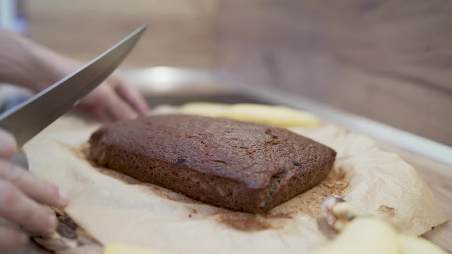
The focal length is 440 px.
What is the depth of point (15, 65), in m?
0.530
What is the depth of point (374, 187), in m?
0.377
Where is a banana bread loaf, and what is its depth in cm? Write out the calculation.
Pixel: (214, 158)
Opposite edges: (89, 141), (326, 173)
Apparent size = √((326 - 89)² + (173 - 141)²) = 239 px
Actual size ≈ 20.9 cm
Depth = focal length · actual size / apparent size = 440 · 20.9 / 239 = 38.5 cm
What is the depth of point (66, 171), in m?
0.382
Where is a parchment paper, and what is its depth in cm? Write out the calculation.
Pixel: (217, 225)
Opposite edges: (30, 168), (435, 203)
Apparent size = √((435 - 30)² + (203 - 168)²) = 407 px
Actual size ≈ 32.9 cm
Depth = focal length · actual size / apparent size = 440 · 32.9 / 407 = 35.6 cm
